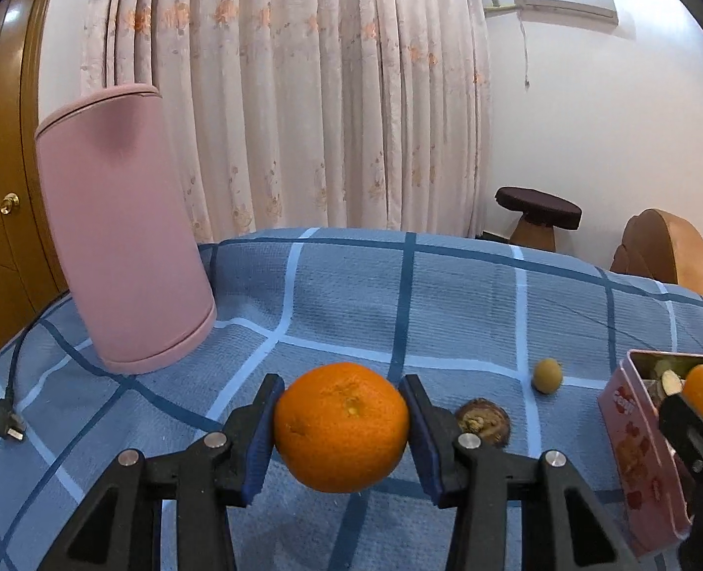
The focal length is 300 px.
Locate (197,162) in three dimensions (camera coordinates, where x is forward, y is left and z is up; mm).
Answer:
(735, 431, 358)

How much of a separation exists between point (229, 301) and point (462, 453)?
0.907ft

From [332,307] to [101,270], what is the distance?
194mm

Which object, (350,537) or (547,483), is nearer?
(547,483)

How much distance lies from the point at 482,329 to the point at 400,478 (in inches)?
5.57

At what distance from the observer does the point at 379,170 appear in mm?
1232

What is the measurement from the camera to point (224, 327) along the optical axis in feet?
0.85

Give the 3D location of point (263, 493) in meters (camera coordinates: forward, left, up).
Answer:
(0.130, 0.046, -0.110)

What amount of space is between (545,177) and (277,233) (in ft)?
7.95

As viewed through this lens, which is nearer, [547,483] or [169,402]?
[547,483]

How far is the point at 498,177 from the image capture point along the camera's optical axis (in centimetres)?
219.7

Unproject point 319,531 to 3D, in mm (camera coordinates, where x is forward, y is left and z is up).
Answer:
(113, 14, -121)

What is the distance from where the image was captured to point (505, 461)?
65 millimetres

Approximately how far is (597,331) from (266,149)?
99.6 cm

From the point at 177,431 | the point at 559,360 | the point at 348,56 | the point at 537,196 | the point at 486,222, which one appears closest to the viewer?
the point at 177,431

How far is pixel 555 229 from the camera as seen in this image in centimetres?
203.6

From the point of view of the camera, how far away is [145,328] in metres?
0.20

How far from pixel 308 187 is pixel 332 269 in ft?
2.97

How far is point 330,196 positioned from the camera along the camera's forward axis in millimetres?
1196

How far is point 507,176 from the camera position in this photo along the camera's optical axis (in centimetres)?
214.4

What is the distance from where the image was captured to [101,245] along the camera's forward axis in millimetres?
160

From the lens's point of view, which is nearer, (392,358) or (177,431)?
(177,431)

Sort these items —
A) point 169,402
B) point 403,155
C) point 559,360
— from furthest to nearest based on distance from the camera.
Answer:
point 403,155, point 559,360, point 169,402
